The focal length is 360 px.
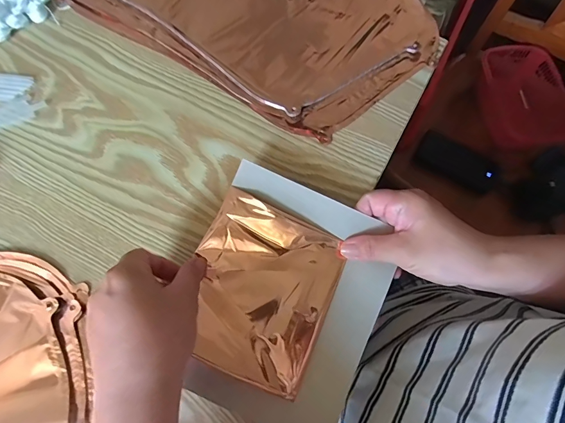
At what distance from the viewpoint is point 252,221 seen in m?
0.320

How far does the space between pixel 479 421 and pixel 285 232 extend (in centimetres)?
19.2

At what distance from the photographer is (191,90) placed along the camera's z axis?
0.381 meters

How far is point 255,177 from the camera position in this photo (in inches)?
12.83

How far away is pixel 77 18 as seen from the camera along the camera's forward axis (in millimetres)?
407

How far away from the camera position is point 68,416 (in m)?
0.278

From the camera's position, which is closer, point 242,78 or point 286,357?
point 286,357

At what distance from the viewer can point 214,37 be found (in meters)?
0.394

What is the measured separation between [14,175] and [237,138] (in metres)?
0.218

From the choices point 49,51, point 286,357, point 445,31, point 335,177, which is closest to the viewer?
point 286,357

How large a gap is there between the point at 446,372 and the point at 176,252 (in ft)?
0.812

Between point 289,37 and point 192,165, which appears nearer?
point 192,165

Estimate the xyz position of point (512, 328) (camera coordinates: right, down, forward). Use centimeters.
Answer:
(17.3, 8.8, 27.2)

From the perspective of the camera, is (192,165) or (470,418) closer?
(470,418)

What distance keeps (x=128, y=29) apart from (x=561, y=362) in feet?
1.582

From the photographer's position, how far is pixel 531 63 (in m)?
0.805

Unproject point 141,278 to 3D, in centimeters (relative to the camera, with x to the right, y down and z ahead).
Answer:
(-9.7, 4.6, 24.9)

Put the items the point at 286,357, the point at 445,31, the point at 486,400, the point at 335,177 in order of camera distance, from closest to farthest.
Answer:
the point at 486,400 < the point at 286,357 < the point at 335,177 < the point at 445,31

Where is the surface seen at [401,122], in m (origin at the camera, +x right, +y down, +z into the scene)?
(0.123, -0.092, 0.373)

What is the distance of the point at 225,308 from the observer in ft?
0.986

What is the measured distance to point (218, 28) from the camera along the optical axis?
39.8 cm

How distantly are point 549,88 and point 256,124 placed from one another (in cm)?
81.1

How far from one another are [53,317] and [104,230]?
0.271 ft
